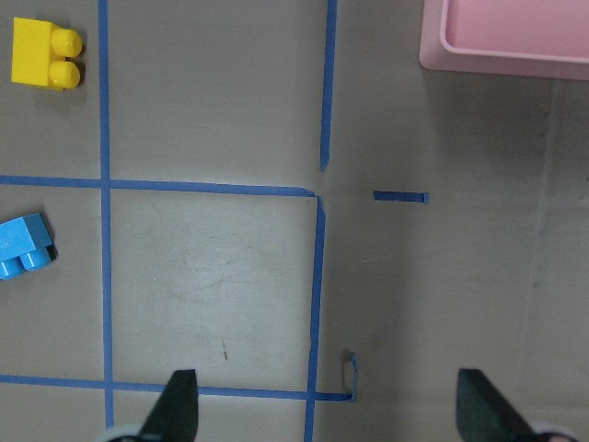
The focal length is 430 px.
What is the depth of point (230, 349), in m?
0.50
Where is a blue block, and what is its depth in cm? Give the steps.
Location: (25, 238)
Endpoints: (12, 220), (29, 269)
Size in pixels = √((29 − 12)² + (269 − 220)²) = 52 px
Physical size ≈ 5.6 cm
Distance from the camera = focal length × physical size ÷ size in pixels = 430 × 5.6 ÷ 52 = 46.3 cm
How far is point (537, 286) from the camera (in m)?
0.48
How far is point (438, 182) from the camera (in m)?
0.46
